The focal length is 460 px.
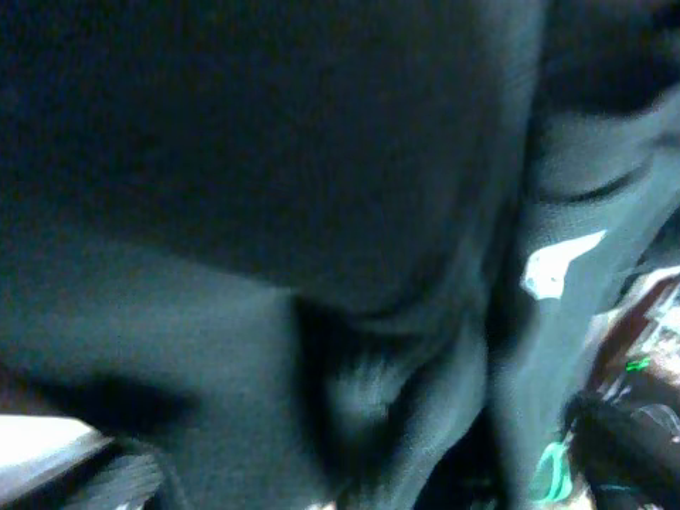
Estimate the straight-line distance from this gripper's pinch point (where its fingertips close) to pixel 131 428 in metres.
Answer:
0.047

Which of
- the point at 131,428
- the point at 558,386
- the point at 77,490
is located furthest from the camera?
the point at 558,386

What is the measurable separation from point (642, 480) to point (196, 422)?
0.260 feet

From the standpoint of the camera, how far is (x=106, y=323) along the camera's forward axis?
0.075 m

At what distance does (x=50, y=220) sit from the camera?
66 mm

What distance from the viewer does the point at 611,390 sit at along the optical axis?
17.33 inches

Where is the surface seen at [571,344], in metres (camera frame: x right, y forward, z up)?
(0.076, 0.144, -0.030)

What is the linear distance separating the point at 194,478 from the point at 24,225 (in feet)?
0.201

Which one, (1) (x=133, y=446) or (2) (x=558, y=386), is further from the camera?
(2) (x=558, y=386)

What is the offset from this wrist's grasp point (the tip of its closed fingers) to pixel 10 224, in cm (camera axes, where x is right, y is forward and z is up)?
(-5.1, -3.1, 3.8)

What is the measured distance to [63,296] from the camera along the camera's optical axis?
70 millimetres

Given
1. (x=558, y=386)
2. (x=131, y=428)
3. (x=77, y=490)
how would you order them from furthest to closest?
(x=558, y=386)
(x=131, y=428)
(x=77, y=490)

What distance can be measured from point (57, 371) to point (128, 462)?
0.059ft

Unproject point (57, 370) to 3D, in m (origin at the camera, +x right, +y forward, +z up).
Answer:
(-0.044, 0.076, -0.018)

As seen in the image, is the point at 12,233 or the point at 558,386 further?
the point at 558,386

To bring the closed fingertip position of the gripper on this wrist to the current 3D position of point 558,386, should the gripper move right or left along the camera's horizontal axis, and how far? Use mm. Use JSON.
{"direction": "right", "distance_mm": 66}

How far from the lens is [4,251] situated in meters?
0.065

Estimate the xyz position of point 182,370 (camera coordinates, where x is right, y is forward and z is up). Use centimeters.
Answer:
(-2.8, 8.7, -2.1)

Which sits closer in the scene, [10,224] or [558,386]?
[10,224]

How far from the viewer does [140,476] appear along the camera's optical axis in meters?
0.078

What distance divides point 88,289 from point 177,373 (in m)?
0.024

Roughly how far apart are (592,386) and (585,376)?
0.48 inches

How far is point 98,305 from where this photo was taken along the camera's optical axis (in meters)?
0.073

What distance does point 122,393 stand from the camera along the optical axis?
0.084 metres

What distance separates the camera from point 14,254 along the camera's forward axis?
0.065 meters
